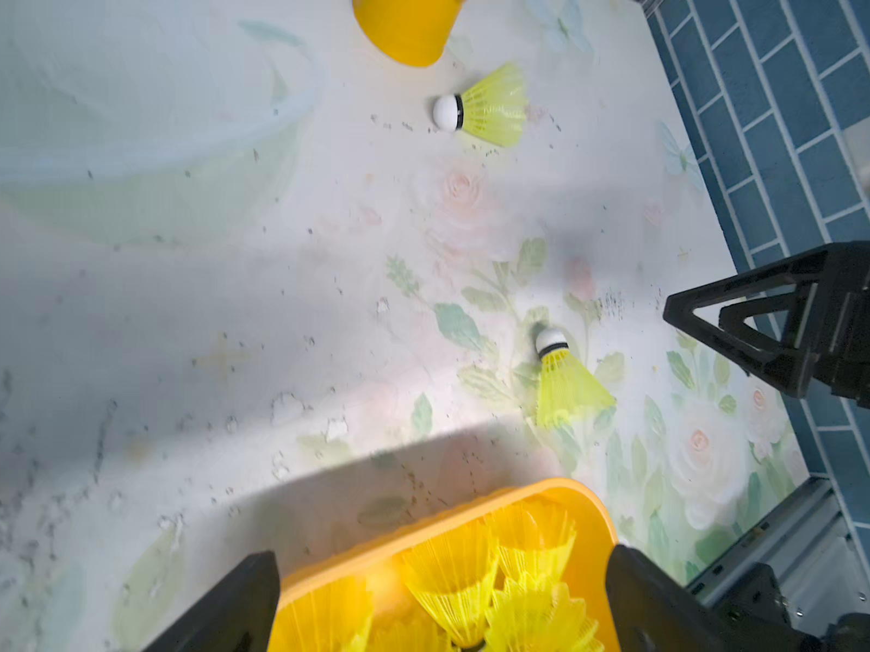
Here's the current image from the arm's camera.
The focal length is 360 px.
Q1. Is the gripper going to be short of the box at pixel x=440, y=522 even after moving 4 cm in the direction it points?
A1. yes

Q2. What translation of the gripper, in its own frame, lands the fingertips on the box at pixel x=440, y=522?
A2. 0.1 cm left; 8.0 cm down; 7.4 cm forward

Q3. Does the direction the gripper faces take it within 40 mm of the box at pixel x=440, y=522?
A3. no

